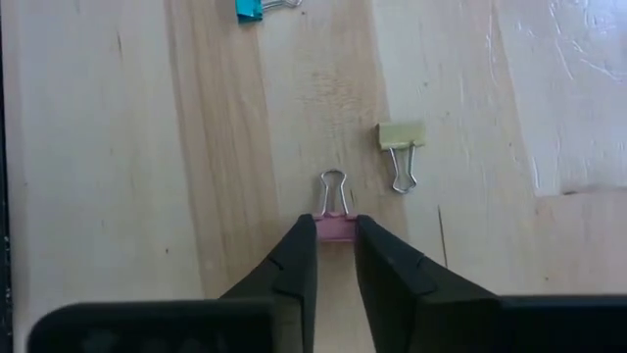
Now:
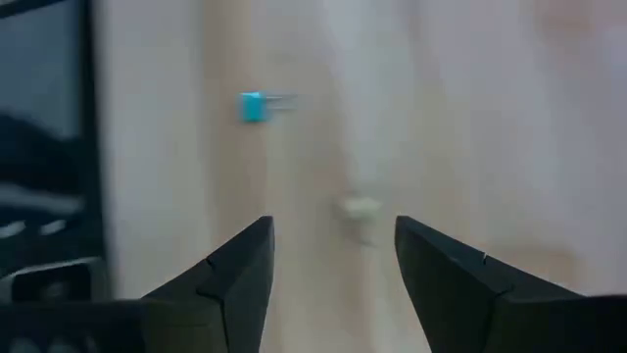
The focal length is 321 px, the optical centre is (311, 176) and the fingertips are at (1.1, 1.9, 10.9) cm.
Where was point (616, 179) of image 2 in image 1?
out of view
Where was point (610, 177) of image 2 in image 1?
out of view
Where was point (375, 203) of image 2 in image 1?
[422, 127]
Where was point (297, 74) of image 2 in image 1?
out of view
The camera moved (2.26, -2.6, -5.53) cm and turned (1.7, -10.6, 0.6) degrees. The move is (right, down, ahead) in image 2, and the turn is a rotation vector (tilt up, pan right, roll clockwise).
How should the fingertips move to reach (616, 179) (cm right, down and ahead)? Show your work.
In image 1: out of view, so can't triangulate
Estimated depth ≈ 13.2 cm
Right of the camera ≈ 12.7 cm
Down from the camera ≈ 0.1 cm
From the fingertips = (right, down, depth) - fingertips = (12.7, 0.1, 13.2) - (1.1, 1.9, 10.9) = (11.6, -1.8, 2.3) cm
Between the fingers? no
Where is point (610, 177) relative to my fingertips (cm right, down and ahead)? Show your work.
In image 1: out of view, so can't triangulate
Estimated depth ≈ 13.3 cm
Right of the camera ≈ 12.6 cm
Down from the camera ≈ 0.0 cm
From the fingertips = (right, down, depth) - fingertips = (12.6, 0.0, 13.3) - (1.1, 1.9, 10.9) = (11.5, -1.9, 2.4) cm
Between the fingers? no
